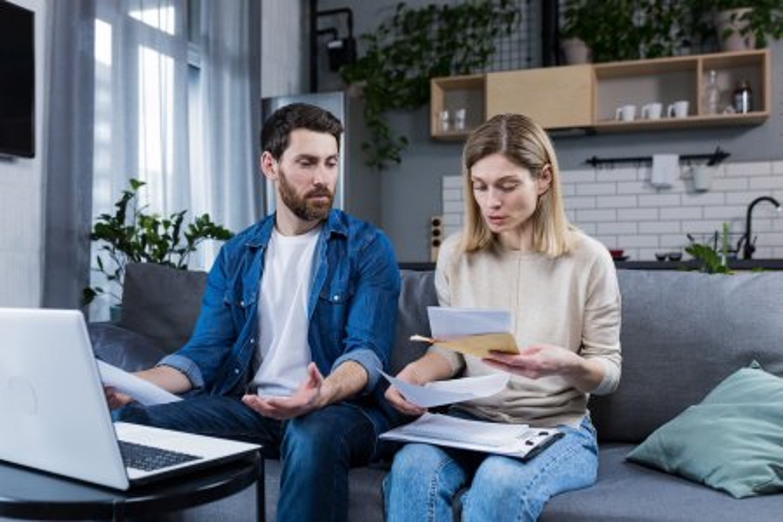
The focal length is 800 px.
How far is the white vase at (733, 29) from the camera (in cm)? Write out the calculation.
Opposite edges: (735, 8), (735, 50)
Physical span ≈ 22.5 cm
Span in pixels = 50 - 8 = 42 px
Distance from the camera = focal length · physical span / span in pixels = 800 · 22.5 / 42 = 428.6 cm
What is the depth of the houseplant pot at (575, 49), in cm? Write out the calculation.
Opposite edges: (562, 50), (590, 50)
Physical span ≈ 15.9 cm
Span in pixels = 590 - 562 = 28 px
Distance from the camera = focal length · physical span / span in pixels = 800 · 15.9 / 28 = 454.3 cm
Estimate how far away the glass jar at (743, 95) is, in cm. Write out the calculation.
Opposite edges: (742, 81), (742, 113)
Physical span ≈ 16.6 cm
Span in pixels = 113 - 81 = 32 px
Distance from the camera = focal length · physical span / span in pixels = 800 · 16.6 / 32 = 415.0 cm
